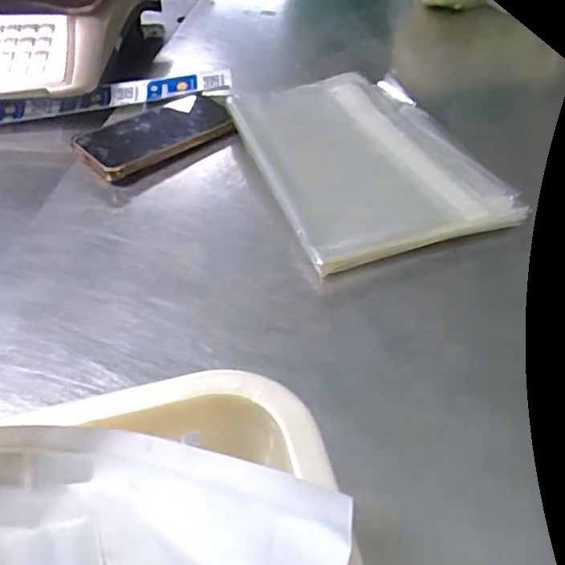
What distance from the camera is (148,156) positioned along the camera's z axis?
0.551 m

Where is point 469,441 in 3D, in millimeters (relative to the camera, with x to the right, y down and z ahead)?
(108, 92, 335)

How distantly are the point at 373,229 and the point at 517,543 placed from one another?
24.3 cm

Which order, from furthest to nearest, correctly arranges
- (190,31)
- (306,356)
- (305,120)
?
(190,31) → (305,120) → (306,356)

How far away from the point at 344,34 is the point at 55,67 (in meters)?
0.378

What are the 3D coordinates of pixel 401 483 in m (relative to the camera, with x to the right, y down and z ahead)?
(0.065, 0.110, 0.317)

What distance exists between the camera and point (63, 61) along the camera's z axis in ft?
2.178

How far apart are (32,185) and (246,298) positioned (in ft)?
0.973

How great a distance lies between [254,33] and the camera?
2.697 feet

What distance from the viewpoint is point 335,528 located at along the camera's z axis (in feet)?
0.629

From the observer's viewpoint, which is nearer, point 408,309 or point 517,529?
point 517,529

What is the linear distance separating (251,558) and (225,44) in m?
0.740

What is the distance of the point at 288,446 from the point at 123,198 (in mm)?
354

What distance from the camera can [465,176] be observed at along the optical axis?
1.700ft

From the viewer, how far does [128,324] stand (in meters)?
0.412

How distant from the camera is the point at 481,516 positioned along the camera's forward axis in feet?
0.992

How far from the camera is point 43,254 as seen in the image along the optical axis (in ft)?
1.530

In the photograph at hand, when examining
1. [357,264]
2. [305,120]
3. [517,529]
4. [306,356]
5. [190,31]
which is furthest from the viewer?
[190,31]

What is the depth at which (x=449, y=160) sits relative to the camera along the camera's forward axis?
1.771 ft

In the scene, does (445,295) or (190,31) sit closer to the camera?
(445,295)

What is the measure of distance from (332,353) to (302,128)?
0.279m

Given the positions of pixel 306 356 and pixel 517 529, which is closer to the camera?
pixel 517 529

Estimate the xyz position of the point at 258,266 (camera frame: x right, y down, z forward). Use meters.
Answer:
(-0.019, -0.013, 0.451)
